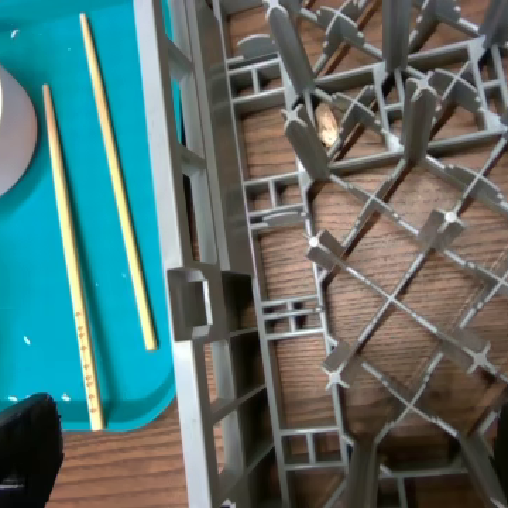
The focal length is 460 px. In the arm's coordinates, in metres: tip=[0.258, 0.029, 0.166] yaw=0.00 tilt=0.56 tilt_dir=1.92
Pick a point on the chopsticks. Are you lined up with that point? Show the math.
Chopsticks: at (119, 189)
Spot straight below the gripper: (340, 341)
Offset right in the picture ~ -0.145 m
Offset up in the picture ~ 0.094 m
Picture right, in the arm's axes = (cos(yaw), sin(yaw)) = (cos(0.00), sin(0.00)) = (1.000, 0.000)
Picture up, in the arm's axes = (-sin(yaw), cos(yaw)) = (0.000, 1.000)
Move = offset right * picture right + offset up * picture up = -0.145 * (1.000, 0.000) + 0.094 * (0.000, 1.000) = (-0.145, 0.094) m
Goal = tip + move = (0.258, 0.029) + (-0.145, 0.094) = (0.113, 0.123) m
Length of the move = sqrt((-0.145)**2 + 0.094**2) = 0.173 m
Lined up (within 0.02 m)? 0.173 >= 0.02, so no
